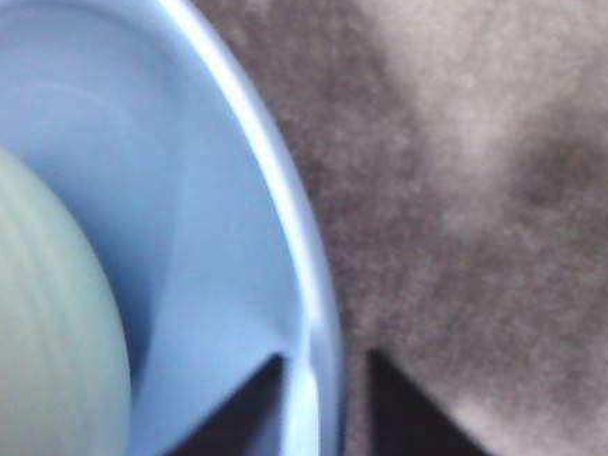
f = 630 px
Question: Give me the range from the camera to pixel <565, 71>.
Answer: 101 millimeters

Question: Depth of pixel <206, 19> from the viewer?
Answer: 132 millimeters

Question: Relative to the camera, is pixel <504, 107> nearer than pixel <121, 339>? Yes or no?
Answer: yes

